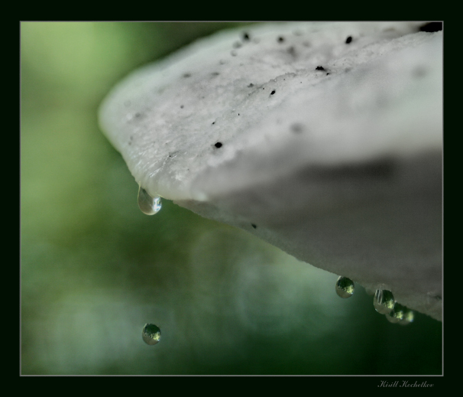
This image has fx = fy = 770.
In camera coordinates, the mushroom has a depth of 102 millimeters.
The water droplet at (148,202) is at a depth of 123 millimeters.
